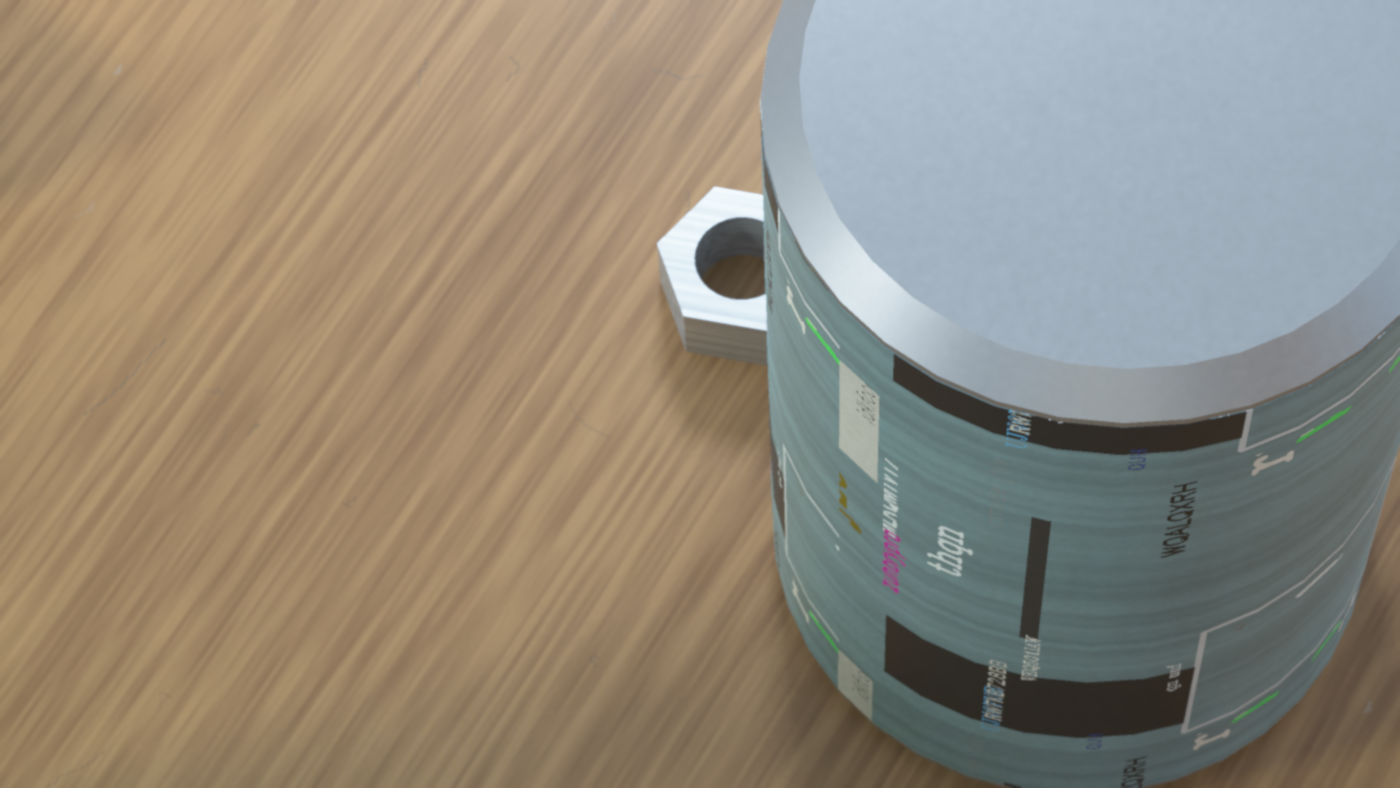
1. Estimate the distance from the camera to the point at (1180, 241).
approx. 41.1 cm
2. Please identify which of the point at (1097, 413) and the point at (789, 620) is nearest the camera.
the point at (1097, 413)
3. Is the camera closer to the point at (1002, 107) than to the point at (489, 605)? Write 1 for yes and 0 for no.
1
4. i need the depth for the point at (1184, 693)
approx. 47.3 cm
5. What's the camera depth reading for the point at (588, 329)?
approx. 53.3 cm
